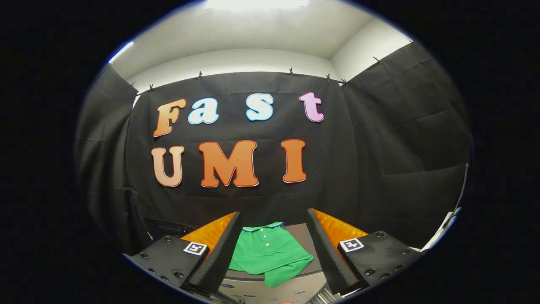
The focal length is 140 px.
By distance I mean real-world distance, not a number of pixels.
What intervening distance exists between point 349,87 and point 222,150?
1.282 metres

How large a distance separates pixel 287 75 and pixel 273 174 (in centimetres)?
94.9

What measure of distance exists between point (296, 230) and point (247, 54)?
1822mm

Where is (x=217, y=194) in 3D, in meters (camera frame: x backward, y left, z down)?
(-0.793, 0.366, 0.297)

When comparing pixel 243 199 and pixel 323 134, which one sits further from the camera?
pixel 323 134

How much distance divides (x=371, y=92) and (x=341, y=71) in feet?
2.465

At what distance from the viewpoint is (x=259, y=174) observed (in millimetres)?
845

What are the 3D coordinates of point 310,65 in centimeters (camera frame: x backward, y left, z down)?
(-123.1, -43.2, -120.8)

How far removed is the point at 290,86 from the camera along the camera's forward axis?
966mm

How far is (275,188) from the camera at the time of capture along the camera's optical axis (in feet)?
2.792

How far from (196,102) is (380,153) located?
146.6cm

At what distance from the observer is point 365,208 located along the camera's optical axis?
0.827 meters

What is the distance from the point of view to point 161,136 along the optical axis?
759 millimetres

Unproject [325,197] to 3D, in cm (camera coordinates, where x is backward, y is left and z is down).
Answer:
(-88.8, -37.3, 36.0)

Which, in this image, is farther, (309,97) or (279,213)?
(309,97)

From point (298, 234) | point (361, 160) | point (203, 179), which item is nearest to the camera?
point (298, 234)

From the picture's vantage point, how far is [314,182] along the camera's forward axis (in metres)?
0.890

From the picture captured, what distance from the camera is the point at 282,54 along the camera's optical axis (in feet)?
3.947

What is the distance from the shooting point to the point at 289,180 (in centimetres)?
86.4

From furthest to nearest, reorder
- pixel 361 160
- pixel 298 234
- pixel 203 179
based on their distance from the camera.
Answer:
pixel 361 160 → pixel 203 179 → pixel 298 234

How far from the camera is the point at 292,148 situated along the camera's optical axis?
2.927 feet

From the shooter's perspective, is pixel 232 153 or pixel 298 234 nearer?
pixel 298 234

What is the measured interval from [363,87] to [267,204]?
4.477 feet
